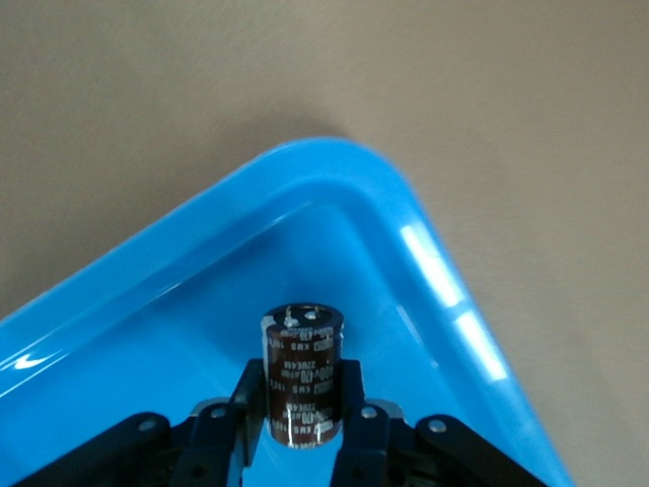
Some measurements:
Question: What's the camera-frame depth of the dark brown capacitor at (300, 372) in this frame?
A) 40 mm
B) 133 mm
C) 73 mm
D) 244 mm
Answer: B

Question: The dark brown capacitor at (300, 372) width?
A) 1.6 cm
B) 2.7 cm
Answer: B

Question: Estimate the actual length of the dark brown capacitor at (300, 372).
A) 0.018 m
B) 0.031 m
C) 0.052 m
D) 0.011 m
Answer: C

